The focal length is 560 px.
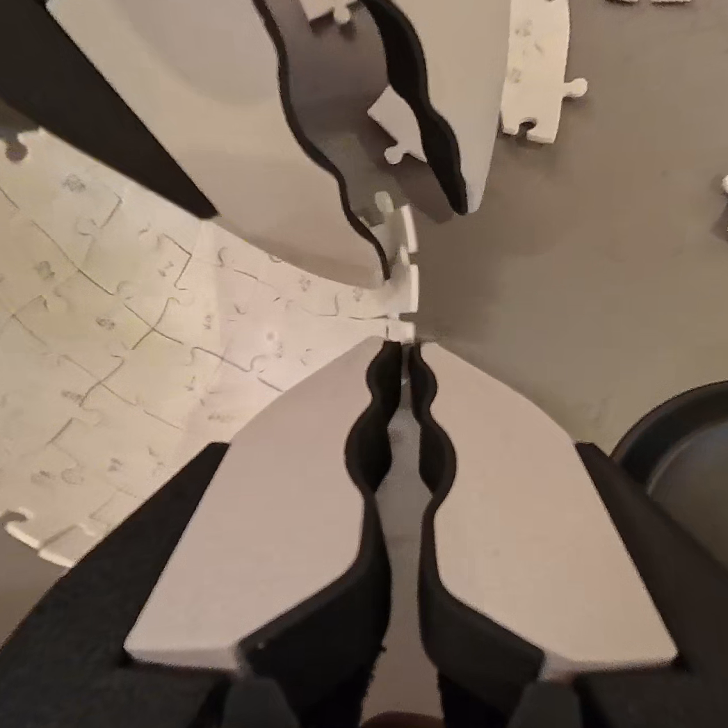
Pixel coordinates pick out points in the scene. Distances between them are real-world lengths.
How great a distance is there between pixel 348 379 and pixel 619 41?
0.150 meters

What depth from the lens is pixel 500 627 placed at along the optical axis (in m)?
0.063

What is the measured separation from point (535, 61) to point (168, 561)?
0.591ft

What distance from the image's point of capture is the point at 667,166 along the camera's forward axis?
170 mm

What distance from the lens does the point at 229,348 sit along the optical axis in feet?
0.605

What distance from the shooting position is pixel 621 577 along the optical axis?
0.068 m

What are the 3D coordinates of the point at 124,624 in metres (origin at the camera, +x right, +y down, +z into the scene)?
(-0.028, 0.031, 0.067)

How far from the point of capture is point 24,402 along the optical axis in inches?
6.29

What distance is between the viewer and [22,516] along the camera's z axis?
0.147 m

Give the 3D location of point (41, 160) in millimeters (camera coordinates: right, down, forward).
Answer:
(-85, -54, 160)

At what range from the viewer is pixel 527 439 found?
93 mm

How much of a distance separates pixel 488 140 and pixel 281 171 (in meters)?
0.051

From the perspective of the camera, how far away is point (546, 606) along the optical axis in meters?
0.065

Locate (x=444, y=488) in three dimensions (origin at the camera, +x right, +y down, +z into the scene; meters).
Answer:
(0.014, 0.021, 0.089)

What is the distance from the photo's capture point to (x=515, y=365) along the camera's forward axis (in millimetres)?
178
